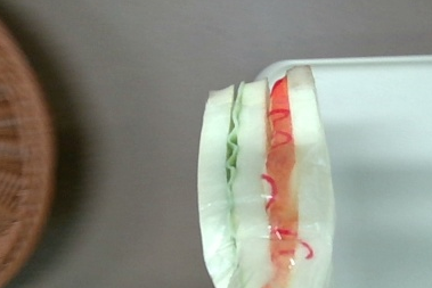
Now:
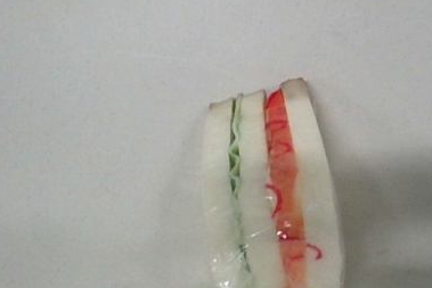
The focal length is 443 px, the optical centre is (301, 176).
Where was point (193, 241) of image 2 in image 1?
[424, 242]
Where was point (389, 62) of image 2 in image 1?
out of view
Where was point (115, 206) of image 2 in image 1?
[383, 217]
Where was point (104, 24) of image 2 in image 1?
[402, 115]
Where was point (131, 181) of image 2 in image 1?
[396, 204]
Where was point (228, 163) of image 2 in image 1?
moved
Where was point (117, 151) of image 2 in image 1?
[392, 186]
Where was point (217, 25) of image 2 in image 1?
out of view
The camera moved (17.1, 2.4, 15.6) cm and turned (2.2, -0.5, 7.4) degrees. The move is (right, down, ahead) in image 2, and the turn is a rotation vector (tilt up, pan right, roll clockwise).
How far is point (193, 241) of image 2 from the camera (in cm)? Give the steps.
Match in image 1: (424, 242)
Lens distortion: small
With the camera's turn undone = (424, 242) rotated by (-2.2, 0.5, -7.4) degrees = (438, 243)
Disparity in x = 438 - 193 = 245 px
Pixels from centre = 438 - 301 = 137 px
Depth = (focal length × move right - pixels from centre × move ahead) / disparity = (443 × 17.1 - 137 × 15.6) / 245 = (7575.3 - 2137.2) / 245 = 5438.1 / 245 = 22.2 cm
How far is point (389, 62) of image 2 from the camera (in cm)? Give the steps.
Match in image 1: out of view, so can't triangulate
Depth by eye ≈ 20.3 cm
